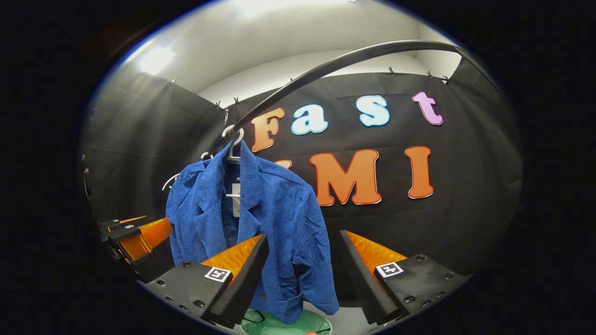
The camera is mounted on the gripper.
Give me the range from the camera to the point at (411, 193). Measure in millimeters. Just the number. 613
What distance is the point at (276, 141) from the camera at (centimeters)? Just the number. 97.6
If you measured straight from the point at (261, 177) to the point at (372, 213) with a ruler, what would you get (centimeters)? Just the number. 64.3
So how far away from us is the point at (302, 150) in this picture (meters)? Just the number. 0.891
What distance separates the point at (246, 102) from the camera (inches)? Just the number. 43.8
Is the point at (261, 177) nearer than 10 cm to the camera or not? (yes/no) No.
